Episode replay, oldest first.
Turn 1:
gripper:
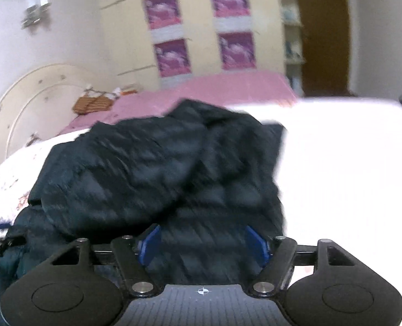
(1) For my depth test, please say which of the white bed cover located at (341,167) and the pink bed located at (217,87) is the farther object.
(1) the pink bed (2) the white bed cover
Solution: (1) the pink bed
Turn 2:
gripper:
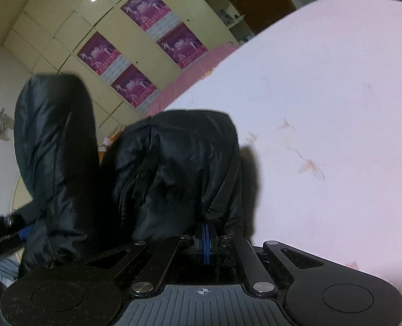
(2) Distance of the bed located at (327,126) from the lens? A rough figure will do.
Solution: 0.2 metres
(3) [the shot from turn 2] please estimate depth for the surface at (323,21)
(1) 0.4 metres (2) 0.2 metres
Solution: (1) 0.4 metres
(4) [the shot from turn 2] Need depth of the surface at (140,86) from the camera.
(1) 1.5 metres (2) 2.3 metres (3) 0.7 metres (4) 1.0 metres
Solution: (2) 2.3 metres
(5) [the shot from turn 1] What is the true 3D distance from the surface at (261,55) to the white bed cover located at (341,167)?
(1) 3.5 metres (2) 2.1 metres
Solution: (2) 2.1 metres
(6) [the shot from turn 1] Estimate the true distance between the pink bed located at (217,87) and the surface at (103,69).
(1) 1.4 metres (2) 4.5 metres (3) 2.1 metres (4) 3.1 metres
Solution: (1) 1.4 metres
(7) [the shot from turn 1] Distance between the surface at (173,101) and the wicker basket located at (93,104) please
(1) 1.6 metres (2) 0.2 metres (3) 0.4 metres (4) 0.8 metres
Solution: (4) 0.8 metres
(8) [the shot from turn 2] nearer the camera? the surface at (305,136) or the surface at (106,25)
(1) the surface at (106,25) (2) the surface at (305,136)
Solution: (2) the surface at (305,136)
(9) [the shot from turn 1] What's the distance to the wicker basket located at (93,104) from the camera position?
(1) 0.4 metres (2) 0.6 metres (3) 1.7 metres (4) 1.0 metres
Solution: (3) 1.7 metres
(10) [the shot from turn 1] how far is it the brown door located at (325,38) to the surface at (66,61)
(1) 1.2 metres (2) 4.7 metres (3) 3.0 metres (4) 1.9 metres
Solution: (3) 3.0 metres
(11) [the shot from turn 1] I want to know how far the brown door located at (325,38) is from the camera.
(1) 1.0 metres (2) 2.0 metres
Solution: (2) 2.0 metres
